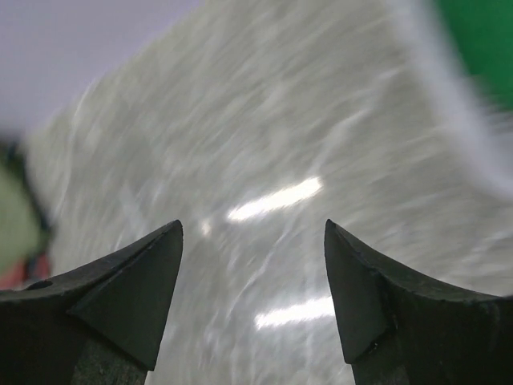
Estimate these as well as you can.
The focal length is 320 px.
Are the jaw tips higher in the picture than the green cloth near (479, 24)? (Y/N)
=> N
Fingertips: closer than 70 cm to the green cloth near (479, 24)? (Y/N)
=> Y
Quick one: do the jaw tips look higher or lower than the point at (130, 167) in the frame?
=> lower
